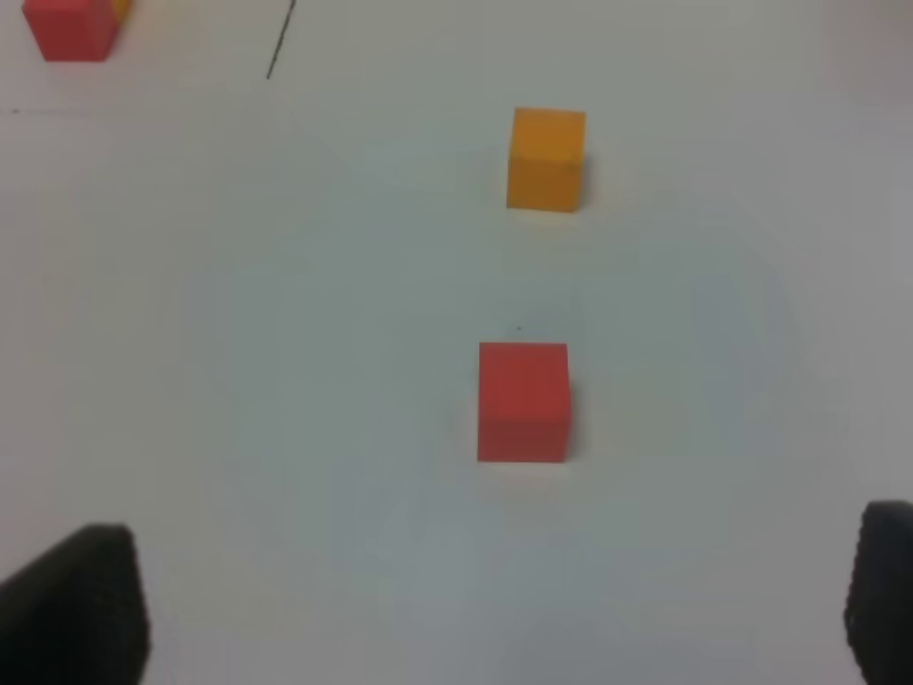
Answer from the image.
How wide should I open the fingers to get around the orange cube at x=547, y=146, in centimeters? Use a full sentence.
To grasp the orange cube at x=547, y=146, the gripper must open about 4.0 centimeters.
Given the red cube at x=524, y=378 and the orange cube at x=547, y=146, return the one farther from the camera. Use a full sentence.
Of the red cube at x=524, y=378 and the orange cube at x=547, y=146, the one farther from the camera is the orange cube.
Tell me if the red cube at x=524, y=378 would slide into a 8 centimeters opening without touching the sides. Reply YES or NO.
YES
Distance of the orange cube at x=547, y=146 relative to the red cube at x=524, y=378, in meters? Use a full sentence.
A string stretched from the red cube at x=524, y=378 to the orange cube at x=547, y=146 would measure 0.161 meters.
